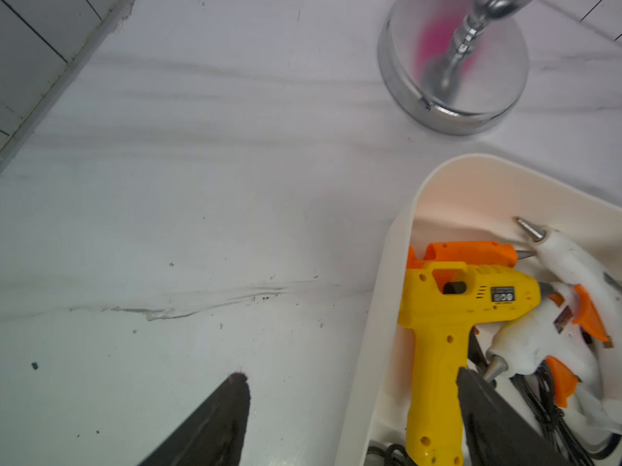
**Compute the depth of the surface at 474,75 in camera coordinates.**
227 millimetres

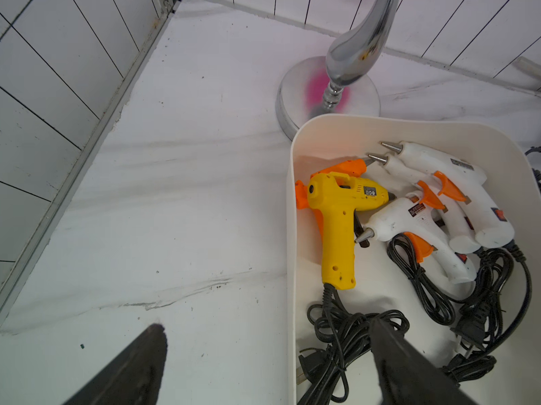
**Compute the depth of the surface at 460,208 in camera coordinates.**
250 millimetres

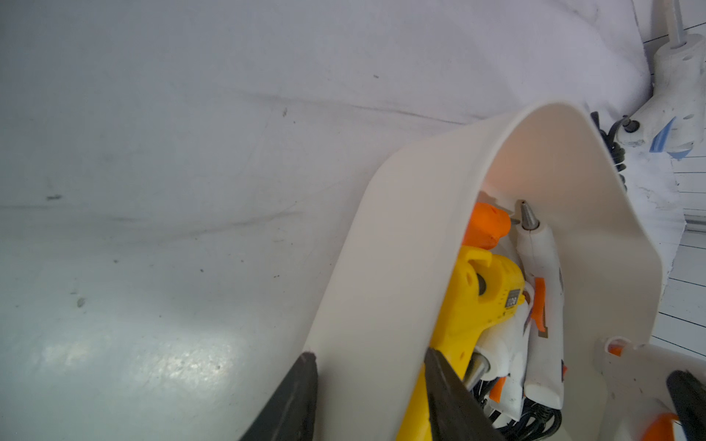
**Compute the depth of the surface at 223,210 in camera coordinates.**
103 millimetres

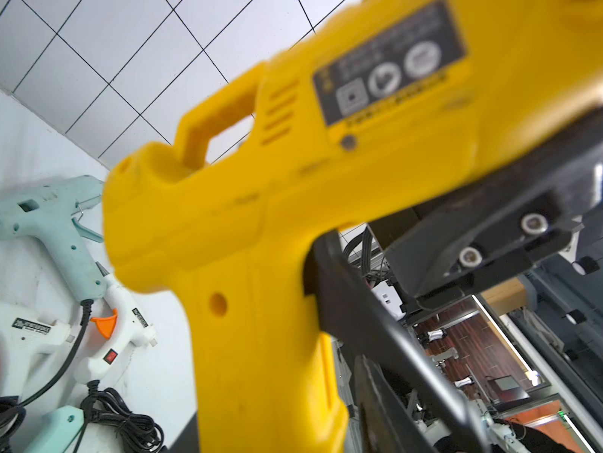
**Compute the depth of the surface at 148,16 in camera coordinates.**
381 millimetres

